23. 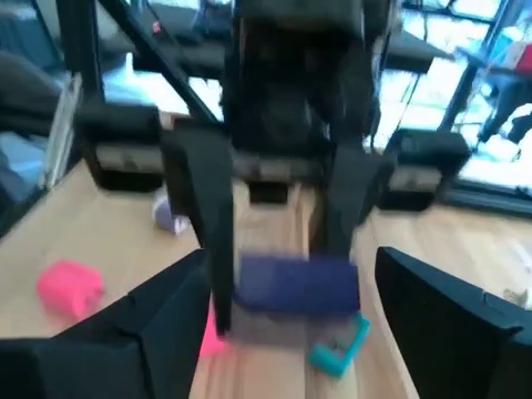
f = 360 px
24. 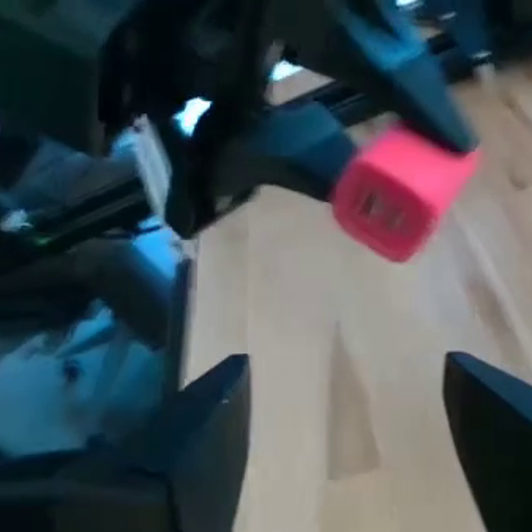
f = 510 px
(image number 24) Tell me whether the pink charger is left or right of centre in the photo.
right
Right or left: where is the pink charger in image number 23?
left
